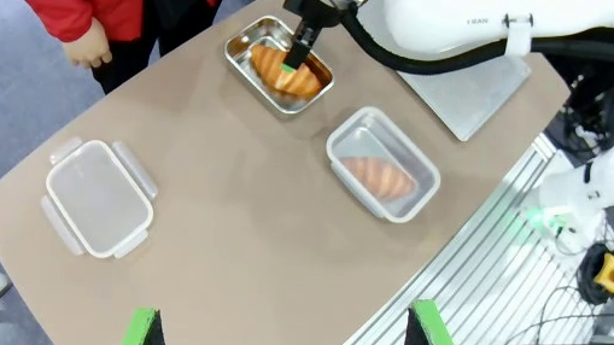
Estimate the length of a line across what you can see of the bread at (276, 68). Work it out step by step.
True size ≈ 13.6 cm
Edges: (251, 56), (318, 89)
Size in pixels = √((318 − 251)² + (89 − 56)²) = 75 px
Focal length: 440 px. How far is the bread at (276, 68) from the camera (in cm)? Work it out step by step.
Depth = focal length × true size ÷ size in pixels = 440 × 13.6 ÷ 75 = 79.8 cm
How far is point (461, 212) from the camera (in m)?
0.778
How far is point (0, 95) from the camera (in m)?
1.583
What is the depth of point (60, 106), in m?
1.612
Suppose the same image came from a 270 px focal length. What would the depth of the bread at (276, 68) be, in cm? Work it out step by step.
Depth = focal length × true size ÷ size in pixels = 270 × 13.6 ÷ 75 = 49.0 cm
